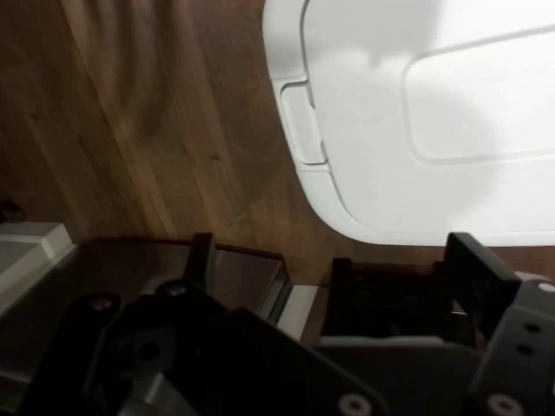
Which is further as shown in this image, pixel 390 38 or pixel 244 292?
pixel 244 292

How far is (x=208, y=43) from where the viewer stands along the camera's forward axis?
104.0 cm

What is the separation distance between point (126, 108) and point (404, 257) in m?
0.909

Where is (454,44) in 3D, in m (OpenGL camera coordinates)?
(0.140, 0.130, -0.346)

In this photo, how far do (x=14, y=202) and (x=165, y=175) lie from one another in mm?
828

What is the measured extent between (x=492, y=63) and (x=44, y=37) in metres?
1.268

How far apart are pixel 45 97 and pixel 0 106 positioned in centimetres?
23.9

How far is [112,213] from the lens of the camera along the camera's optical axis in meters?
1.521

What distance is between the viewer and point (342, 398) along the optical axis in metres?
0.071

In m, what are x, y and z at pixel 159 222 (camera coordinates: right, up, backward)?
(-0.413, -0.051, -1.459)

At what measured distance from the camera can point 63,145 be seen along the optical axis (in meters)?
1.421

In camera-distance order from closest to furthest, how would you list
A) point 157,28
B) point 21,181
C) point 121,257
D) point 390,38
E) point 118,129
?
point 390,38, point 157,28, point 118,129, point 121,257, point 21,181

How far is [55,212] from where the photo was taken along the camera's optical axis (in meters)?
1.639

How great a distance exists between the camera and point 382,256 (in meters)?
1.220

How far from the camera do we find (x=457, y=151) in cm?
39.7

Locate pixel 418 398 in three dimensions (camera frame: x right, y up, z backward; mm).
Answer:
(27, -37, -83)

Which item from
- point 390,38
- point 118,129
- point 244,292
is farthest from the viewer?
point 118,129

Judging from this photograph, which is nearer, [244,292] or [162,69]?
[162,69]

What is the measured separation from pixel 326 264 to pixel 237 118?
1.679ft

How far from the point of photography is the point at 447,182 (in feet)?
1.375

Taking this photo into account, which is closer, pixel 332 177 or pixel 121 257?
pixel 332 177

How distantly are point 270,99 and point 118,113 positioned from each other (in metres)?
0.499

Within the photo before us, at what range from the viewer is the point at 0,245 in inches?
63.01
